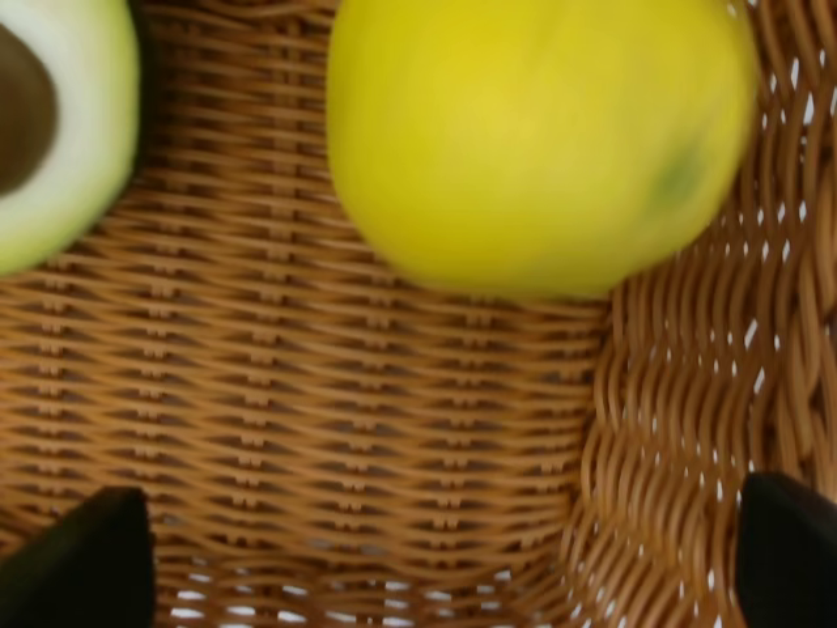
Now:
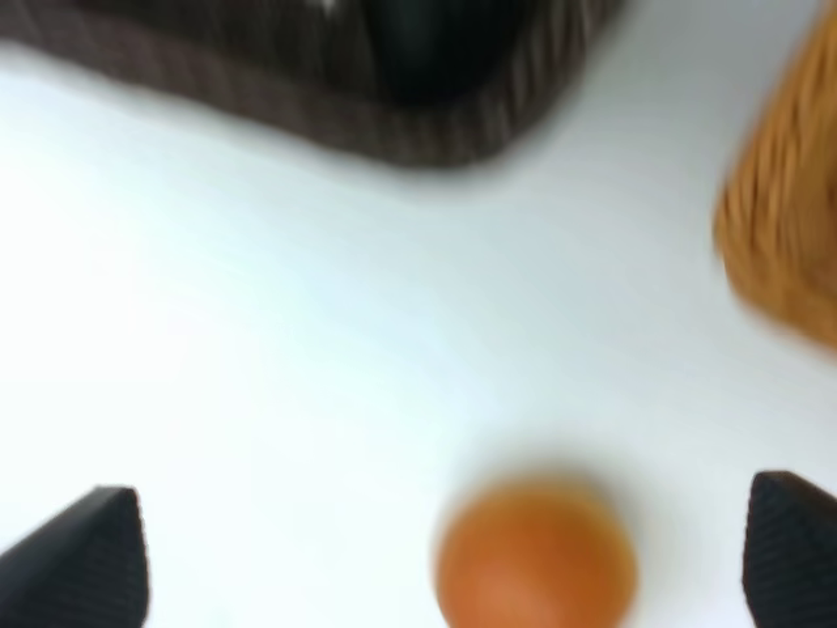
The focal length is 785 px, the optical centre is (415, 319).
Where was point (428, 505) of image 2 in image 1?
out of view
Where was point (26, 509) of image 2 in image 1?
out of view
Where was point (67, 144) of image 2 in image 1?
out of view
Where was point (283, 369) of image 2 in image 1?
out of view
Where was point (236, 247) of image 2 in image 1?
out of view
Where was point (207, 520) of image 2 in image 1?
out of view
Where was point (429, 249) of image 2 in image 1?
out of view
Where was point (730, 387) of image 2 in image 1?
out of view
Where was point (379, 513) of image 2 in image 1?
out of view
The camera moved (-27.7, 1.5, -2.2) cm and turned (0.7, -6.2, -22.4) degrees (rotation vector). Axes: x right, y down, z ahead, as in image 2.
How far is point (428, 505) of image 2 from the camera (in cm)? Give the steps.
In image 1: out of view, so can't triangulate
Estimated depth ~ 29.2 cm
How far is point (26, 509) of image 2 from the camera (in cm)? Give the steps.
In image 1: out of view, so can't triangulate
Estimated depth ~ 32.5 cm
